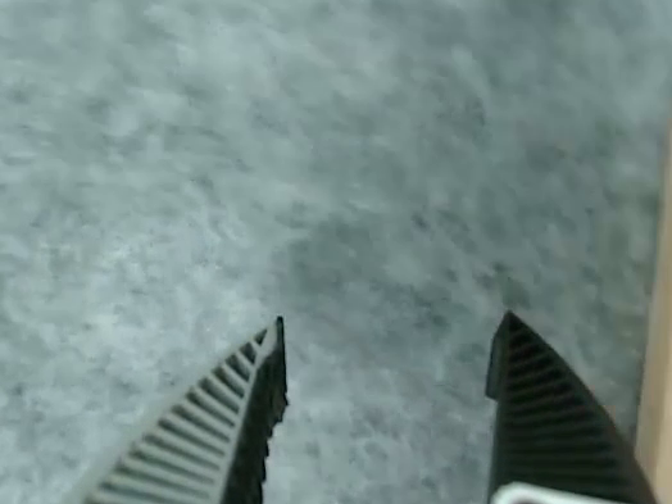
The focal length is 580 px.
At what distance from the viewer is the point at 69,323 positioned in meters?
0.14

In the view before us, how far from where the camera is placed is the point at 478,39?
0.434 ft

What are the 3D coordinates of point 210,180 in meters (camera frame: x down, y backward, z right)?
(-0.016, -0.133, -0.028)

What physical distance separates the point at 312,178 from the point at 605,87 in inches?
2.81

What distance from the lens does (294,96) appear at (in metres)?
0.13

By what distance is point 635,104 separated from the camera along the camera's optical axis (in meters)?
0.14

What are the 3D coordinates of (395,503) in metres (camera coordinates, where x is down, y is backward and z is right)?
(0.063, -0.144, 0.015)

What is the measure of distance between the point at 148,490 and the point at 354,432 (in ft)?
0.23

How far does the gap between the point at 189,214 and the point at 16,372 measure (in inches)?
2.18

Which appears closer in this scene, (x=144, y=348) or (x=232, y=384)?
(x=232, y=384)

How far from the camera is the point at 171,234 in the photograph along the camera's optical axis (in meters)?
0.13

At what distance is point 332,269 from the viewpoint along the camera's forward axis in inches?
5.36

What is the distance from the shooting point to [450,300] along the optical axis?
0.453 feet

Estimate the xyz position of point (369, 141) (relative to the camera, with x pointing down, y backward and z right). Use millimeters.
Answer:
(-25, -134, 8)

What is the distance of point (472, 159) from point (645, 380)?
0.225ft

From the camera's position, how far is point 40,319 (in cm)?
13.5

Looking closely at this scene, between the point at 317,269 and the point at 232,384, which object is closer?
the point at 232,384

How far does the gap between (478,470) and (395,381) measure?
0.03m

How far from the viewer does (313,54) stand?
0.432 feet

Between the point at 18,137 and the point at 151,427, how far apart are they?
7.6cm
